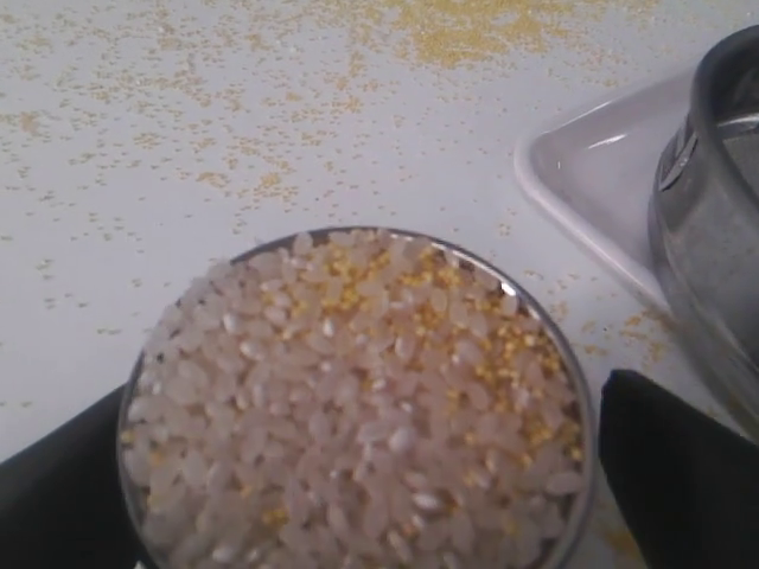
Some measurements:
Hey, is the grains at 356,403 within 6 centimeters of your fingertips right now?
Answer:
yes
